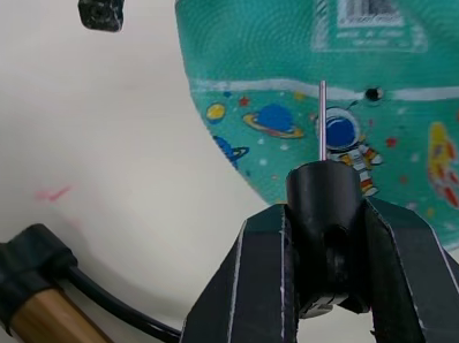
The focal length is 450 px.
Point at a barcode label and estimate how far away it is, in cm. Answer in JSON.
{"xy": [361, 7], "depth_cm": 15.9}
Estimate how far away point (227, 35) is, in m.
0.177
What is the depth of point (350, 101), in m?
0.176
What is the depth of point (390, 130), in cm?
17.0
